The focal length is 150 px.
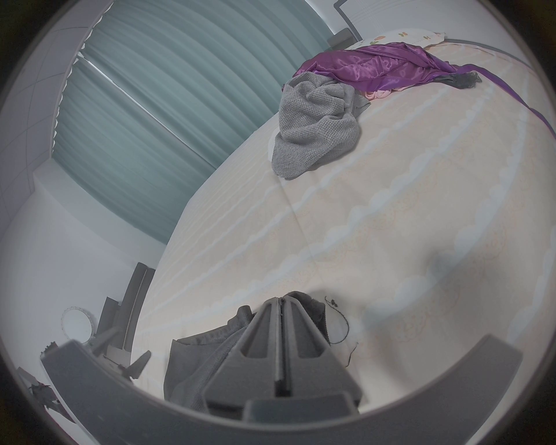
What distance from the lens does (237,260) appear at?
22.2 cm

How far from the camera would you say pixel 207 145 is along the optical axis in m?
1.278

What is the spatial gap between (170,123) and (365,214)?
1704 mm

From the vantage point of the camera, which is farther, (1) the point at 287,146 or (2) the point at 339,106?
(1) the point at 287,146

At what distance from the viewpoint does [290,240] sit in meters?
0.174

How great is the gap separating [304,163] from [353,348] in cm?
21.9

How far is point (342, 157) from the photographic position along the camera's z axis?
190mm

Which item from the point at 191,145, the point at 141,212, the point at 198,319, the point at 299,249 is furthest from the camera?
the point at 141,212

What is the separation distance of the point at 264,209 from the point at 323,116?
6.62 inches

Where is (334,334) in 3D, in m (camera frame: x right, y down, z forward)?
(0.042, 0.082, 0.091)

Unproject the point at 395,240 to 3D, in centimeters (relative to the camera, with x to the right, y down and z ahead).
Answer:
(9.1, 1.4, 9.8)

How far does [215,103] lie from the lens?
1038 mm

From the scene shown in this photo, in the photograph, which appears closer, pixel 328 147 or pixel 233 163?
pixel 328 147

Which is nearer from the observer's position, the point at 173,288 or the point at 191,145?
the point at 173,288

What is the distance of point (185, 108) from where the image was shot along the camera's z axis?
1.007m

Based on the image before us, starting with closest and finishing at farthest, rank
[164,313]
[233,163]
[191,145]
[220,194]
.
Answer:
[164,313]
[220,194]
[233,163]
[191,145]

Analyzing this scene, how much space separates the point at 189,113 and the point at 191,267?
1422mm

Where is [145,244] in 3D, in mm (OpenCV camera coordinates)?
(-2034, 330, 1835)

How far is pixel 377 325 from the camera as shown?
77 mm

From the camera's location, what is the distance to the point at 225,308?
0.588 ft

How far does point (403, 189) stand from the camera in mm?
111

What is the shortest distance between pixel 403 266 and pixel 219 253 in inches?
10.91

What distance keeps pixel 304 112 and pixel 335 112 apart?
0.157 feet
